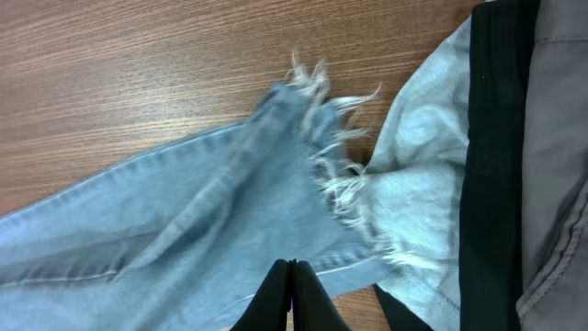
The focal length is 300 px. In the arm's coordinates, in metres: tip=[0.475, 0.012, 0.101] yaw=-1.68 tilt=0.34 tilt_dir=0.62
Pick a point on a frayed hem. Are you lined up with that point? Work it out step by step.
Frayed hem: at (335, 175)
Going straight down, the gripper lands at: (329, 191)
Error right in the picture ≈ 0.004 m
Error up in the picture ≈ 0.010 m
Picture right, in the arm's axes = (cos(yaw), sin(yaw)) = (cos(-1.68), sin(-1.68)) = (-0.109, -0.994)
Picture up, in the arm's axes = (-sin(yaw), cos(yaw)) = (0.994, -0.109)
Move = error right * picture right + error up * picture up = 0.004 * (-0.109, -0.994) + 0.010 * (0.994, -0.109) = (0.010, -0.005) m
Target = tip + move = (0.475, 0.012) + (0.010, -0.005) = (0.485, 0.007) m
Distance to move = sqrt(0.010^2 + (-0.005)^2) = 0.011 m
Lined up (within 0.02 m)? 0.011 < 0.02, so yes
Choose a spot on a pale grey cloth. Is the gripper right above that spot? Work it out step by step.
Pale grey cloth: at (423, 138)
Going straight down, the gripper lands at: (329, 191)
Error right in the picture ≈ 0.053 m
Error up in the picture ≈ 0.036 m
Picture right, in the arm's axes = (cos(yaw), sin(yaw)) = (cos(-1.68), sin(-1.68)) = (-0.109, -0.994)
Picture up, in the arm's axes = (-sin(yaw), cos(yaw)) = (0.994, -0.109)
Move = error right * picture right + error up * picture up = 0.053 * (-0.109, -0.994) + 0.036 * (0.994, -0.109) = (0.030, -0.057) m
Target = tip + move = (0.475, 0.012) + (0.030, -0.057) = (0.505, -0.045) m
Distance to move = sqrt(0.030^2 + (-0.057)^2) = 0.064 m
Lined up (within 0.02 m)? 0.064 >= 0.02, so no
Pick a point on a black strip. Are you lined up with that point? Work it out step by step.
Black strip: at (492, 138)
Going straight down, the gripper lands at: (329, 191)
Error right in the picture ≈ 0.084 m
Error up in the picture ≈ 0.038 m
Picture right, in the arm's axes = (cos(yaw), sin(yaw)) = (cos(-1.68), sin(-1.68)) = (-0.109, -0.994)
Picture up, in the arm's axes = (-sin(yaw), cos(yaw)) = (0.994, -0.109)
Move = error right * picture right + error up * picture up = 0.084 * (-0.109, -0.994) + 0.038 * (0.994, -0.109) = (0.029, -0.088) m
Target = tip + move = (0.475, 0.012) + (0.029, -0.088) = (0.504, -0.076) m
Distance to move = sqrt(0.029^2 + (-0.088)^2) = 0.093 m
Lined up (within 0.02 m)? 0.093 >= 0.02, so no
